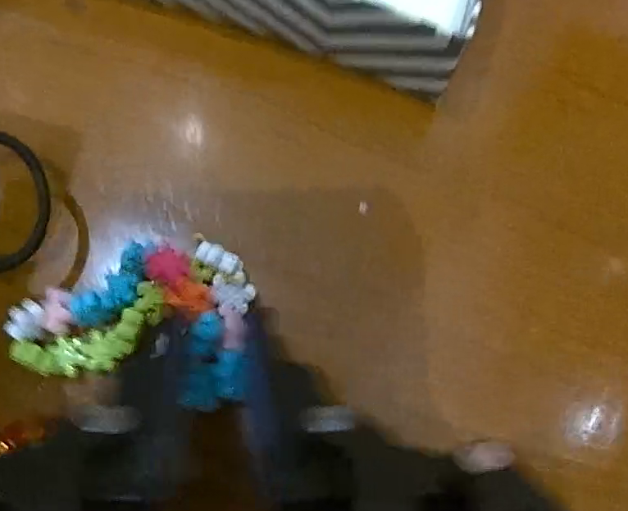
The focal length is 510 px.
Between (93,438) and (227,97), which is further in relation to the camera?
(227,97)

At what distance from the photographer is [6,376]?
0.420ft

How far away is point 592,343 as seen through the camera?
14.7 cm

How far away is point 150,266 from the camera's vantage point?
133 mm

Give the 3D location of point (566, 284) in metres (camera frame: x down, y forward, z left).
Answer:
(0.012, 0.152, -0.085)

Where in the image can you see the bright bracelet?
(130, 312)

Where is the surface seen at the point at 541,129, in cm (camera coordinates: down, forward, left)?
(-4.3, 17.0, -8.7)

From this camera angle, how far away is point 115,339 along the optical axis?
5.07 inches

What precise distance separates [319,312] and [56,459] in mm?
89

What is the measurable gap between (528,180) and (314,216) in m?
0.077

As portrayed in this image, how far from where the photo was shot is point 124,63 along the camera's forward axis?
0.164m

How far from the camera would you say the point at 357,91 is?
0.168 metres

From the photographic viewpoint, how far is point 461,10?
18.1 cm

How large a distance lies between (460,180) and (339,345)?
2.62 inches

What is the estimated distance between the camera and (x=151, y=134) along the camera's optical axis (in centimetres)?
15.6

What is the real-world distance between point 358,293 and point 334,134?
2.08 inches

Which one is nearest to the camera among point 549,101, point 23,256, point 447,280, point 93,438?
point 93,438
